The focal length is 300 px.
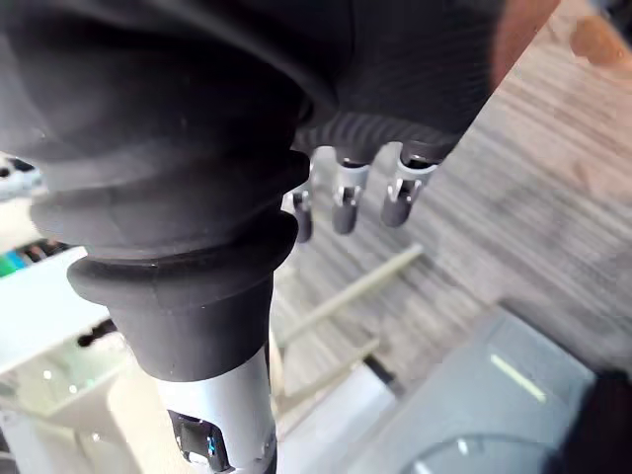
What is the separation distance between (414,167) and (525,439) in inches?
22.94

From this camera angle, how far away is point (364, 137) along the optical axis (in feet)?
0.274

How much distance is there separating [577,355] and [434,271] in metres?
0.298

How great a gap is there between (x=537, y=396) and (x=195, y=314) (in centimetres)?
69.9

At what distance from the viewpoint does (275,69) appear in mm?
50

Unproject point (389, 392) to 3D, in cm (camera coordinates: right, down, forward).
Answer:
(27.5, 48.3, 100.7)

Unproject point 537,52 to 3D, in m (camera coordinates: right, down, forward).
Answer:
(0.318, -0.273, 0.406)

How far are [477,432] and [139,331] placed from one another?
1.938ft

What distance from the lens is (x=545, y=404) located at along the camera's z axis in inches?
20.96

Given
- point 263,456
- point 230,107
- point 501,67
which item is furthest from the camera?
point 263,456

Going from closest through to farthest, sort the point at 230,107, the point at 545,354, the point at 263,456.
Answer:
the point at 230,107 → the point at 263,456 → the point at 545,354

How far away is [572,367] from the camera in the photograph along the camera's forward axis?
0.567 m

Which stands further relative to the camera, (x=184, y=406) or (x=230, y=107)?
(x=184, y=406)

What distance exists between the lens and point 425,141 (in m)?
0.088

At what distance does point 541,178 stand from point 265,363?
1.872 ft

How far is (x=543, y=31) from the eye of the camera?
0.390m

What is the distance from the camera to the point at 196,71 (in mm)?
42

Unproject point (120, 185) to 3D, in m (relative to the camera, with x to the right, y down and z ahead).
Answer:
(-0.030, -0.010, 0.047)

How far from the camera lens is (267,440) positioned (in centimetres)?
9.1

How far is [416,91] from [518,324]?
27.83 inches

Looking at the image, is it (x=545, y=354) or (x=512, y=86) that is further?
(x=545, y=354)

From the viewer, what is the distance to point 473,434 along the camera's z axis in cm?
47.8

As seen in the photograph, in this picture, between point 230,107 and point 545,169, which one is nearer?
point 230,107
